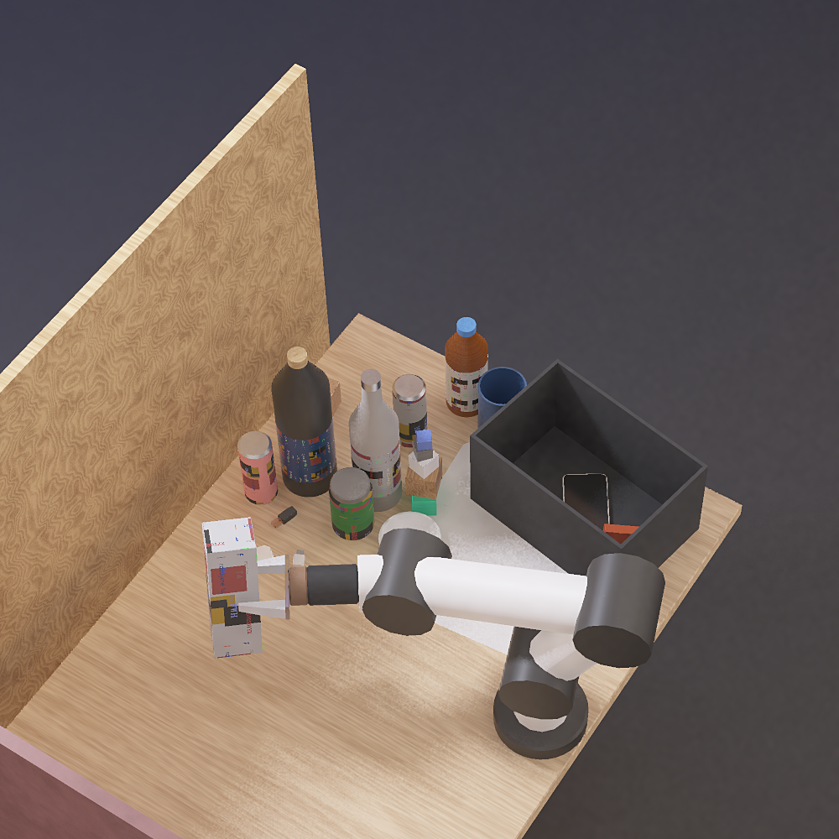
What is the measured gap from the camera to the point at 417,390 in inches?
134.04

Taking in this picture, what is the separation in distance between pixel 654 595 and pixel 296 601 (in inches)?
20.62

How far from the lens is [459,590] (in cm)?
302.0

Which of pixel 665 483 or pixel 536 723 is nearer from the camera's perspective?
pixel 536 723

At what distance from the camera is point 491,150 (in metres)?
4.829

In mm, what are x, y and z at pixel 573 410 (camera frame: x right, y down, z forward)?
(243, -14, 3444)

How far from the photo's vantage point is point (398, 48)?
5023mm

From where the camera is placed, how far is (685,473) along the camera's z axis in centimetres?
331.4

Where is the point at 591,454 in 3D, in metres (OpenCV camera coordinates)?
(0.274, 0.056, 3.486)

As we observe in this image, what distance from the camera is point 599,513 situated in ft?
11.183

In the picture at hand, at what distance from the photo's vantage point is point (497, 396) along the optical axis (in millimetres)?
3517

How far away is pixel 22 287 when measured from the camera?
4.625 meters

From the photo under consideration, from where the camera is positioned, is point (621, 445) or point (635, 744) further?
point (635, 744)

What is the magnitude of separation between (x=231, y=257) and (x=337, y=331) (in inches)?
47.27

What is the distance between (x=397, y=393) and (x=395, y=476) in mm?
131

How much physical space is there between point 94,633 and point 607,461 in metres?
0.846

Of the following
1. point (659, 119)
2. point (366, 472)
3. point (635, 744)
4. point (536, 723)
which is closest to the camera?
point (536, 723)
